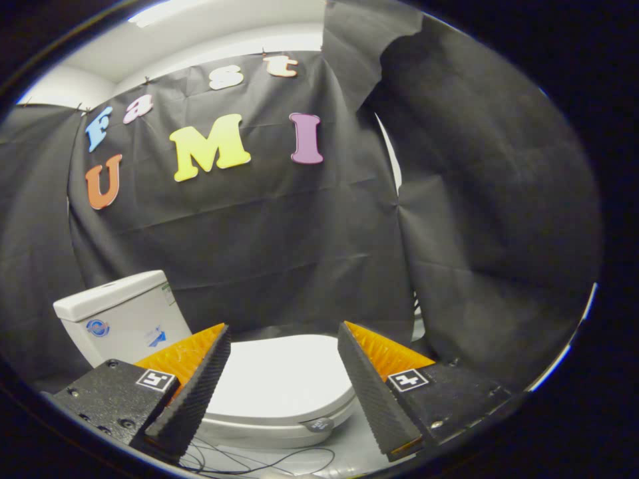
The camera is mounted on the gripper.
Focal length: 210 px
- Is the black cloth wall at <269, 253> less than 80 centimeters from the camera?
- no
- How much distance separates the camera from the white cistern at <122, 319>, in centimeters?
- roughly 27.4 centimeters
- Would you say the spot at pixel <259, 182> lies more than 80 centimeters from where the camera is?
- yes
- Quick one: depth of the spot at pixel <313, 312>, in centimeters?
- roughly 116.5 centimeters
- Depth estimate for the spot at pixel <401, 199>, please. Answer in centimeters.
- roughly 99.7 centimeters
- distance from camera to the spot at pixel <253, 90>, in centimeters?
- roughly 83.9 centimeters
